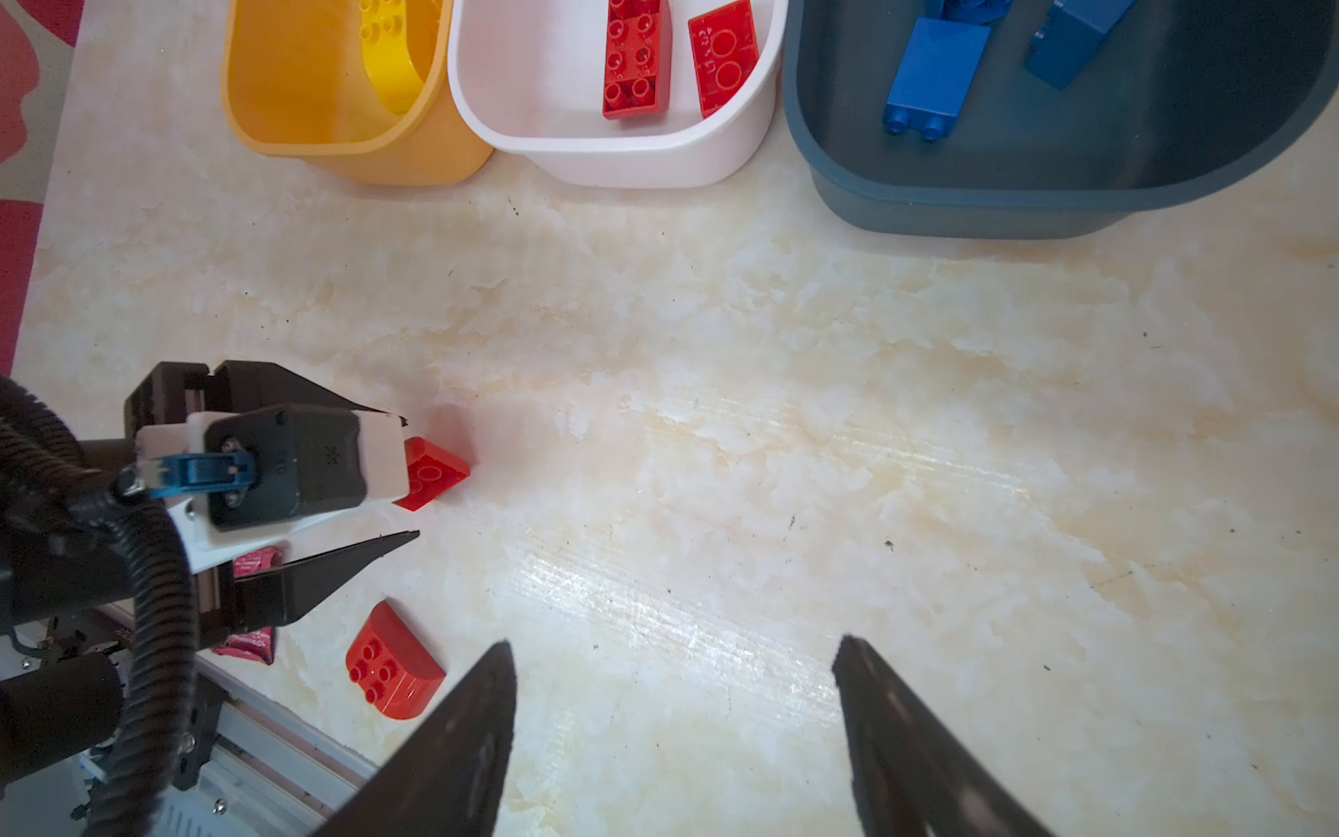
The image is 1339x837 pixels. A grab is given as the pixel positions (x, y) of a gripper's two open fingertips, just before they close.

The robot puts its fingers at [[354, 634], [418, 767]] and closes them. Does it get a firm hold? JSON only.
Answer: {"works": false, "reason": "slips"}

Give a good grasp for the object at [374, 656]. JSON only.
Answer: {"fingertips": [[356, 610], [447, 713]]}

